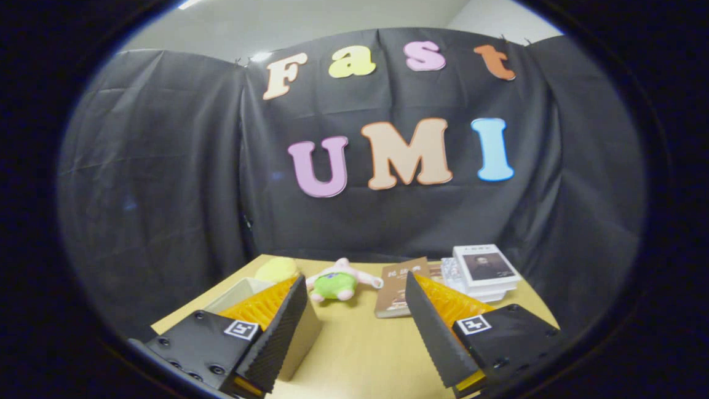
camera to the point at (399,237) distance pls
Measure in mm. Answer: Roughly 897 mm from the viewpoint.
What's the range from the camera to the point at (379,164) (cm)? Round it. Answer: It's roughly 86 cm from the lens.
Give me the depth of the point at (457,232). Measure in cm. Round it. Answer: The point at (457,232) sits about 80 cm away.
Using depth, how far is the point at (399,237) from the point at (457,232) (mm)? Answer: Around 268 mm, point to point.
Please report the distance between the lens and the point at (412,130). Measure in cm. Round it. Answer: I'd estimate 79 cm.
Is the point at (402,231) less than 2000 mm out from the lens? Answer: yes
